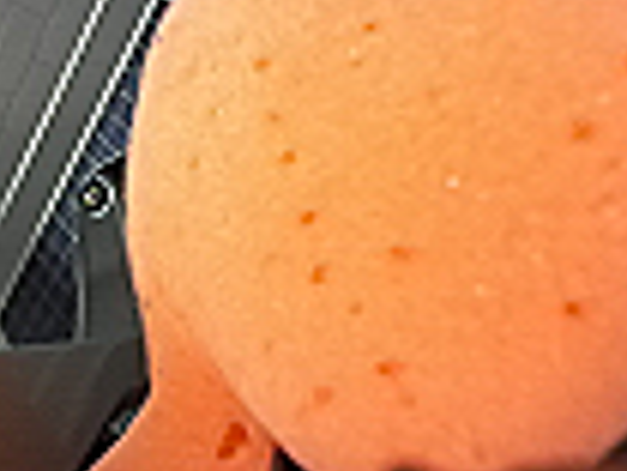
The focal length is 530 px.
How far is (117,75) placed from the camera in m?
1.054

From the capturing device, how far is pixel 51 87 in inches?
44.27

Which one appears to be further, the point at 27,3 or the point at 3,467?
the point at 27,3

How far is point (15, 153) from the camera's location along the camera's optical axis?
1.101 m

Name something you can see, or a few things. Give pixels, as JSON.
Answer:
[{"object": "orange-red sponge", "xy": [425, 208]}]

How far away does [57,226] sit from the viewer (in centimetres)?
107.8

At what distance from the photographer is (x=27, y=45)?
1.052 m

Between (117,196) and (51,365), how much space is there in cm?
49.3

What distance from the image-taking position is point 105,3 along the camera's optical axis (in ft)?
3.576

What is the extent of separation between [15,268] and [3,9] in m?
0.570

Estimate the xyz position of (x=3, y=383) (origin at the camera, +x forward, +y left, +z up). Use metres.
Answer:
(0.168, 0.106, -0.051)

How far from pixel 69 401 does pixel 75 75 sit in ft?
3.642

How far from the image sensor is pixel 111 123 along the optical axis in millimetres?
1049

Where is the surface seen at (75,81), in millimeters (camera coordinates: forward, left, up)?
(1112, 533, 346)

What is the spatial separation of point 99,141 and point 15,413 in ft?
3.264

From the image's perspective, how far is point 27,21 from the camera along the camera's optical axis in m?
1.030
